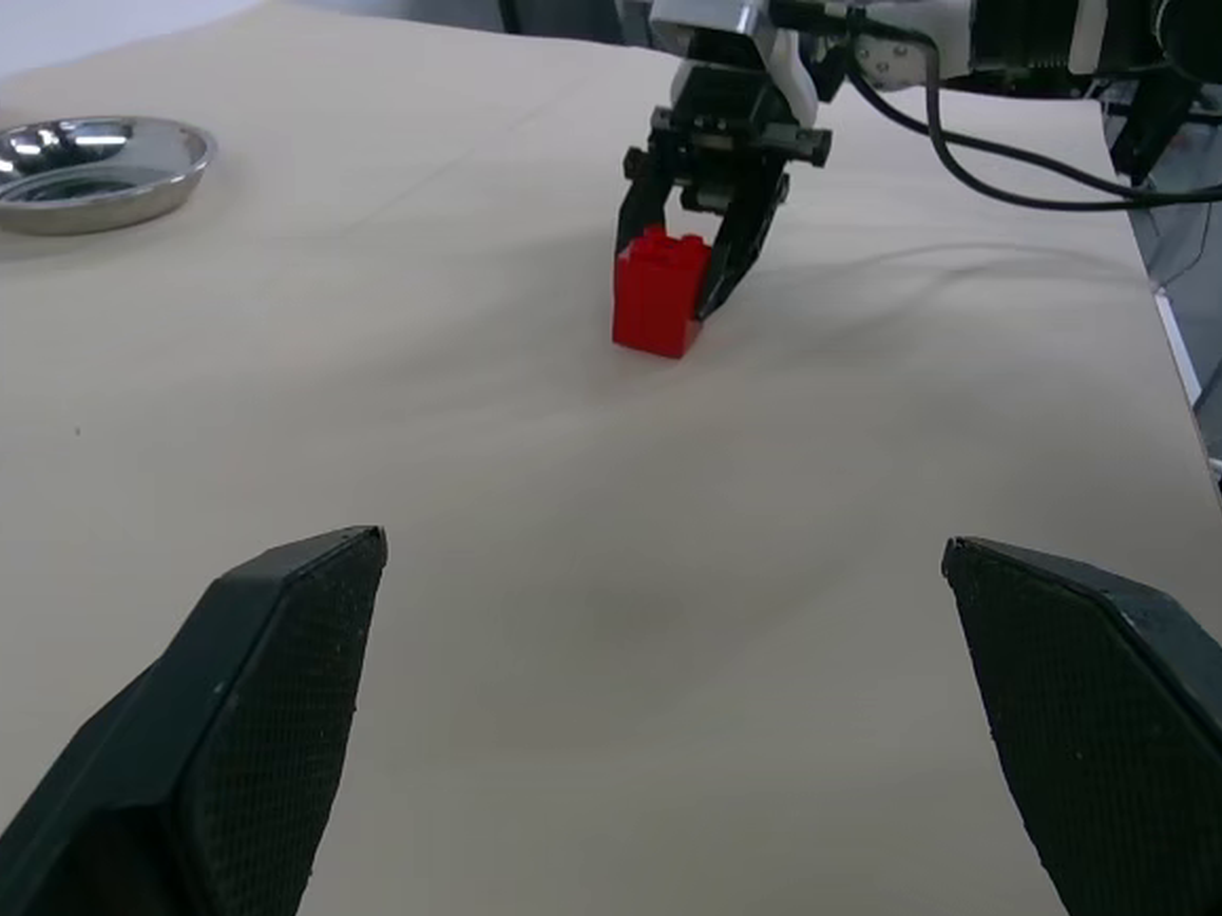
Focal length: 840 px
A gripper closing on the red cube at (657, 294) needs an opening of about 3 centimeters.
